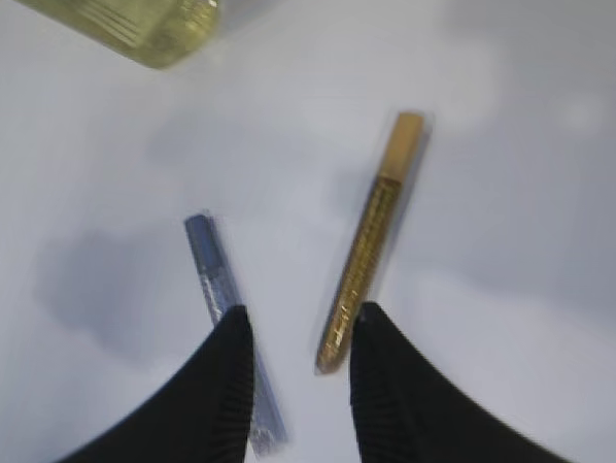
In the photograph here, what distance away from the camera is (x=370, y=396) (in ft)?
0.322

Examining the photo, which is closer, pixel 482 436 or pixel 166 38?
pixel 482 436

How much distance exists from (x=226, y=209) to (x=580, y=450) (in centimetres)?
19.7

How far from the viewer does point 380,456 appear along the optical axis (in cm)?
9.1

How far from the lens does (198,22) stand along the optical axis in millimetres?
286

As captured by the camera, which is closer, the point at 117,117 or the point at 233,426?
the point at 233,426

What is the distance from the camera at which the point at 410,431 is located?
0.233 ft

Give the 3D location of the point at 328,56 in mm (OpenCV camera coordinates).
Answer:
(11, -93, 265)

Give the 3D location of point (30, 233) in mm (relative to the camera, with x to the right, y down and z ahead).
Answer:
(-194, 1, 354)

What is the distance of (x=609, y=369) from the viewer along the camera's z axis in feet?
0.655

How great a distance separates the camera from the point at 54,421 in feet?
1.080

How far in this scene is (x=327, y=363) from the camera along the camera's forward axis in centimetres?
23.8

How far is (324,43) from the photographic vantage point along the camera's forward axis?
0.266 metres

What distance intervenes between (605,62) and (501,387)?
0.463ft

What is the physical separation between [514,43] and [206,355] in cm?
20.2

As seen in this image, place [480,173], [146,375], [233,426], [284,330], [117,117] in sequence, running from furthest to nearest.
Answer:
[117,117] > [146,375] > [284,330] > [480,173] > [233,426]

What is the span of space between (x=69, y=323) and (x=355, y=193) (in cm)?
20.9

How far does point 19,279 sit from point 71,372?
0.081 meters

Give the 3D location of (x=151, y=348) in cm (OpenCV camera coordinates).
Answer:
(-9.1, 6.8, 29.7)

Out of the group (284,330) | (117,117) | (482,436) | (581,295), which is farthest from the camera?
(117,117)

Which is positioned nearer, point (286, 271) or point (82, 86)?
point (286, 271)

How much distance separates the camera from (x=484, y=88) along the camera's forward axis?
0.750 ft

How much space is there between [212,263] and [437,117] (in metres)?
0.136
